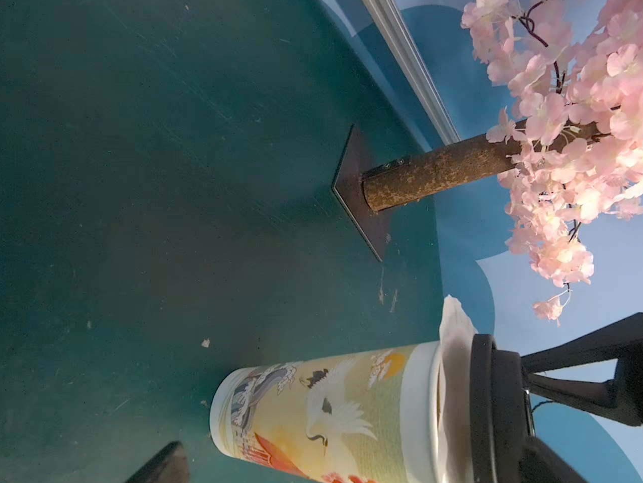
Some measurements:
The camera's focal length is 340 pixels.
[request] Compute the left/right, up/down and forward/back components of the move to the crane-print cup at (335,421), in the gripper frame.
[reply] left by 0.4 inches / down by 2.8 inches / forward by 2.2 inches
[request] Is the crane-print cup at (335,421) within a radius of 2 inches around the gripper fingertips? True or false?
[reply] false
